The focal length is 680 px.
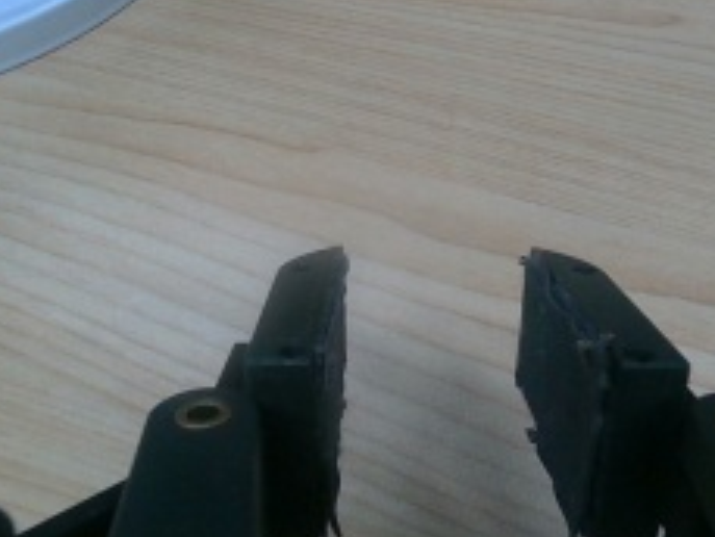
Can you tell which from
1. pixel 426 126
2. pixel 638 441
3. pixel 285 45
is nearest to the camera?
pixel 638 441

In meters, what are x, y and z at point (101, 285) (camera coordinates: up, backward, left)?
(-0.004, -0.158, 0.059)

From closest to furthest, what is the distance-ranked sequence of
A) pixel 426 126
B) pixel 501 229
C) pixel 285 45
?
1. pixel 501 229
2. pixel 426 126
3. pixel 285 45

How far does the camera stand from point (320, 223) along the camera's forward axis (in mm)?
167

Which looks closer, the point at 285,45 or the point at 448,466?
the point at 448,466

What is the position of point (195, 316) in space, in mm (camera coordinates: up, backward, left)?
(-11, -152, 36)

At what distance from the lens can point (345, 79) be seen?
0.656 ft

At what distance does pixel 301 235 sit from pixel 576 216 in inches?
2.67

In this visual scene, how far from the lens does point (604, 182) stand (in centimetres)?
17.4

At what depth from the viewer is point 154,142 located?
0.609 ft

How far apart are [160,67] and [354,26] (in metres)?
0.06

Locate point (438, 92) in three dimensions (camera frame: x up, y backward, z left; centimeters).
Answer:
(5.1, -19.6, -2.3)

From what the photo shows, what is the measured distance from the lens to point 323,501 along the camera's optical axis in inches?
3.17

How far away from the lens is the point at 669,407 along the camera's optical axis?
0.238ft

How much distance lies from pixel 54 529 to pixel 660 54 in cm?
20.5

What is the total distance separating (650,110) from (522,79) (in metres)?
0.04

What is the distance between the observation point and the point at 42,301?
0.509ft

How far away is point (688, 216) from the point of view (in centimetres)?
16.7

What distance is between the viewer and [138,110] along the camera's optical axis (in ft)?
0.64

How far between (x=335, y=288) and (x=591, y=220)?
96mm

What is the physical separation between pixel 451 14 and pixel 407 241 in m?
0.10

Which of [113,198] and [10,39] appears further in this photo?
[10,39]

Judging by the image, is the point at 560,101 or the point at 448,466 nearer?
the point at 448,466
